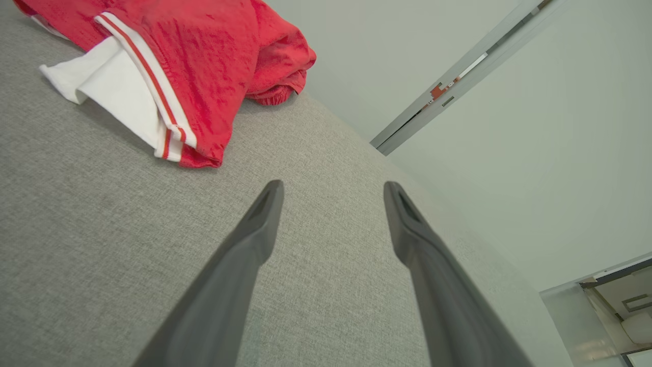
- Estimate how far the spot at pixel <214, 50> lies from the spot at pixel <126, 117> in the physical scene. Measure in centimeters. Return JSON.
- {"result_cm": 8.8}
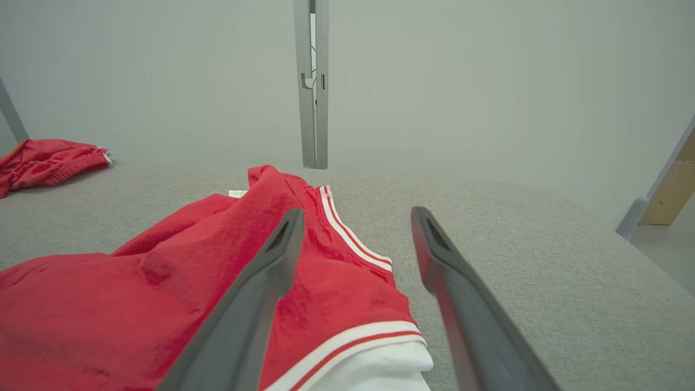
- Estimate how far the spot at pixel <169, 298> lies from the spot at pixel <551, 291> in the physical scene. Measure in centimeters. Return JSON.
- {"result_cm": 34.2}
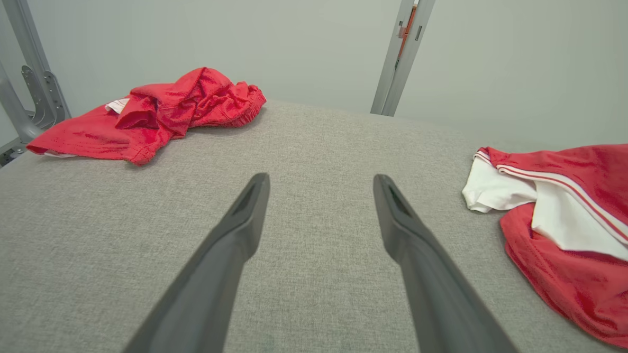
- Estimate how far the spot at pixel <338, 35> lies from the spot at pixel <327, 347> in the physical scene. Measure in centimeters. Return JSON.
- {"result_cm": 68.4}
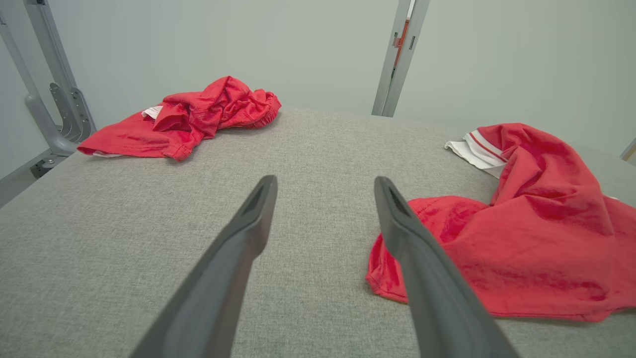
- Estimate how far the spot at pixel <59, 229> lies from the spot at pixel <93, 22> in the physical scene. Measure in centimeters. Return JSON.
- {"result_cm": 77.2}
